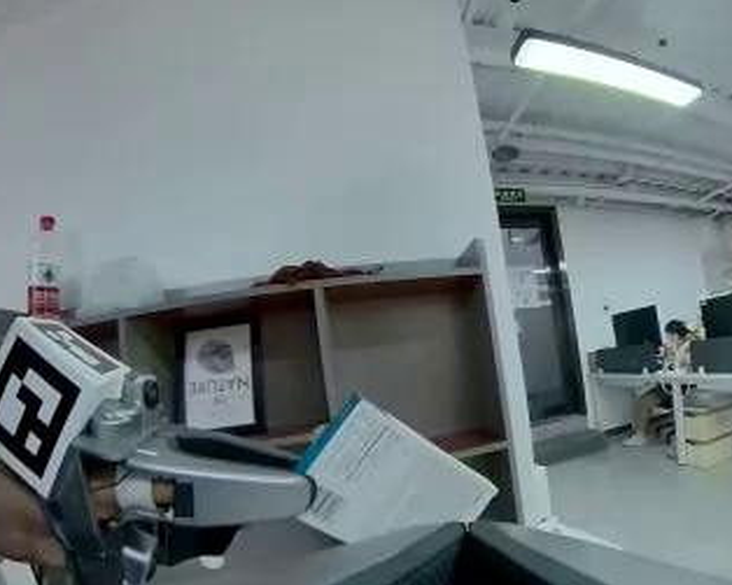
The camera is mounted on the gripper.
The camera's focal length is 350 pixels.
### Could you check which is nearer to the camera, pixel <551, 152> or pixel <259, 495>? Tell me briefly.
Pixel <259, 495> is in front.

### Is the distance from the camera to pixel <649, 154> smaller than the distance from the camera to pixel <523, 474>? Write 1 for yes and 0 for no.
0

### Give the depth of pixel <234, 287> relative to the camera. Tell me briefly.
Roughly 664 mm.

### distance from camera to pixel <306, 194>? Tell me briefly.
710 mm, roughly.

### Q: distance between pixel <259, 495> and pixel <523, 474>? Tell me briefly.
The distance is about 605 mm.

